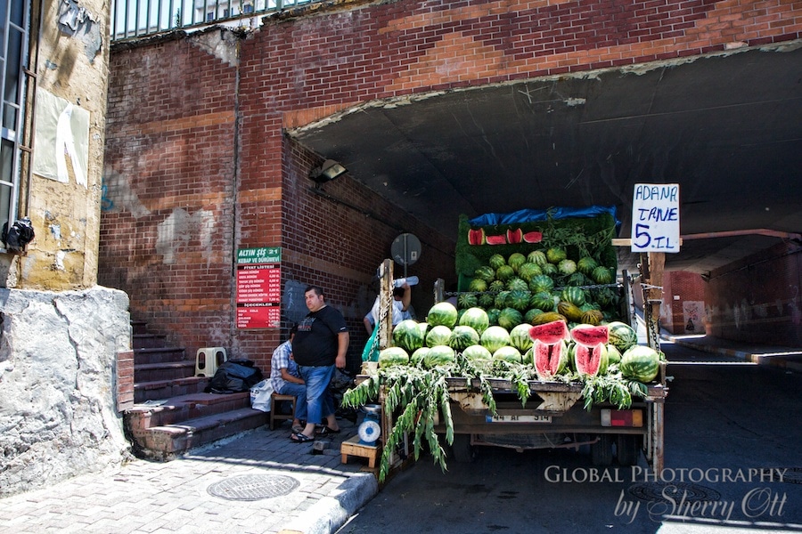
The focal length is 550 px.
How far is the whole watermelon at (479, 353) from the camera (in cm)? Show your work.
Opposite edges: (462, 355), (492, 355)
Physical span ~ 29.1 cm
Span in pixels = 492 - 462 = 30 px
Distance = focal length * physical span / span in pixels = 550 * 29.1 / 30 = 533.5 cm
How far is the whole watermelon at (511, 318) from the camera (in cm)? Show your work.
Opposite edges: (499, 325), (518, 311)
Physical span ~ 28.9 cm
Span in pixels = sqrt((518 - 499)**2 + (325 - 311)**2) = 24 px
Distance = focal length * physical span / span in pixels = 550 * 28.9 / 24 = 662.3 cm
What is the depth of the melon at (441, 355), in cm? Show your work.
Opposite edges: (424, 359), (455, 353)
Physical span ~ 30.7 cm
Span in pixels = sqrt((455 - 424)**2 + (359 - 353)**2) = 32 px
Distance = focal length * physical span / span in pixels = 550 * 30.7 / 32 = 527.7 cm
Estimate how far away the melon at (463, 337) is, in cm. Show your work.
Opposite edges: (450, 338), (479, 338)
Physical span ~ 29.9 cm
Span in pixels = 479 - 450 = 29 px
Distance = focal length * physical span / span in pixels = 550 * 29.9 / 29 = 567.1 cm
